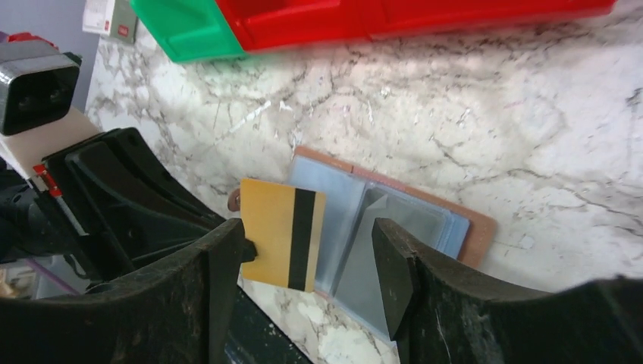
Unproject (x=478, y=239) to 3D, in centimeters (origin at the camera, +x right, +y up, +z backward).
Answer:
(9.0, -3.2, -19.1)

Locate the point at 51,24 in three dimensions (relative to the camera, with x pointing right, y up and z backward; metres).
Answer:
(-0.454, 0.266, -0.542)

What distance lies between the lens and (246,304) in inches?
12.33

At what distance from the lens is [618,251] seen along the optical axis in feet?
0.509

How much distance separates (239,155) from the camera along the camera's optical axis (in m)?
0.326

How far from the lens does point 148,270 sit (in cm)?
8.8

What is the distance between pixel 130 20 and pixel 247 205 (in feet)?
1.388

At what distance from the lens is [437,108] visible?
0.210 meters

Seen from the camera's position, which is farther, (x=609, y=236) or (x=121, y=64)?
(x=121, y=64)

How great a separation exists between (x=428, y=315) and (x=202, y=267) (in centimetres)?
6.4

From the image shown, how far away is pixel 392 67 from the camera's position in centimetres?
23.0

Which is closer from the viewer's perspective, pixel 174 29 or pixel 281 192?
pixel 281 192

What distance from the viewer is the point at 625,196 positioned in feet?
0.507

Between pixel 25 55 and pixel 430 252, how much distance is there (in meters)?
0.219

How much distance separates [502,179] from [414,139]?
0.059 m

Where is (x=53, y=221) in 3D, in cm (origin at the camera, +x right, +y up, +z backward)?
(-16.2, -2.2, -19.4)

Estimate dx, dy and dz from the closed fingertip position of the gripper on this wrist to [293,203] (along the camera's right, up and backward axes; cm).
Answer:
(-1.2, 0.6, -5.7)

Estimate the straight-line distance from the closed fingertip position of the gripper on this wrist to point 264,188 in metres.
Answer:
0.066

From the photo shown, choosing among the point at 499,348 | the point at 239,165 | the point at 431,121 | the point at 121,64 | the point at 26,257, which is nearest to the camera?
the point at 499,348

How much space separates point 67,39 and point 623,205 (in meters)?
0.763

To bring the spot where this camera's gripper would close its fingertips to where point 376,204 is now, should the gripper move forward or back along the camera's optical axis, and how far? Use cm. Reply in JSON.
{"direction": "forward", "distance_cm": 7.2}

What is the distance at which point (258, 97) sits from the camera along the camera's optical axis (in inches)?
12.28

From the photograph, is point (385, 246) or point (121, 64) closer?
point (385, 246)

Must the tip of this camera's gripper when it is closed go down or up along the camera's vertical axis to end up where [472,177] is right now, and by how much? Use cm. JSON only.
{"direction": "up", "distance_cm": 2.2}

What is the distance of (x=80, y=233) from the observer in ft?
0.655

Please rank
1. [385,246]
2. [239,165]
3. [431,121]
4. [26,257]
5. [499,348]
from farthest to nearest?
1. [239,165]
2. [26,257]
3. [431,121]
4. [385,246]
5. [499,348]

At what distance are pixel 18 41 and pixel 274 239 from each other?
7.01 inches
